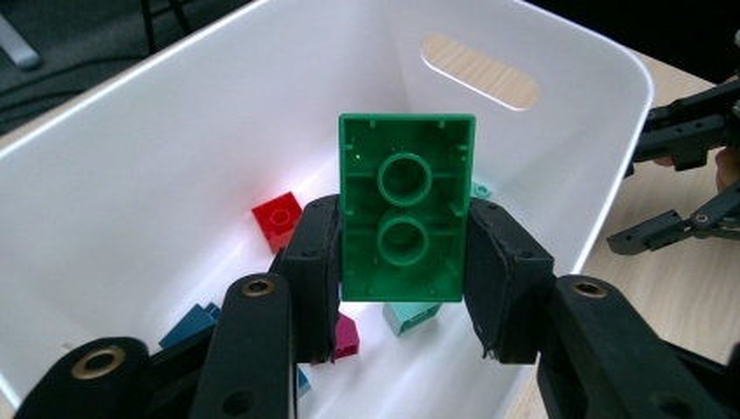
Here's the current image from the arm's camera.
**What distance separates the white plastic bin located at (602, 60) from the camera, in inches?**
7.5

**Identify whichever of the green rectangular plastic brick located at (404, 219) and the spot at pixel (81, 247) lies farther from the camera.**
spot at pixel (81, 247)

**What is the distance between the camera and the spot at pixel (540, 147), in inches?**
9.8

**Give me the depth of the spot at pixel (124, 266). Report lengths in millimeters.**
196

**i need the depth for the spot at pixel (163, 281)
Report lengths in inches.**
9.1

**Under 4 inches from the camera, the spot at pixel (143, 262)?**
no

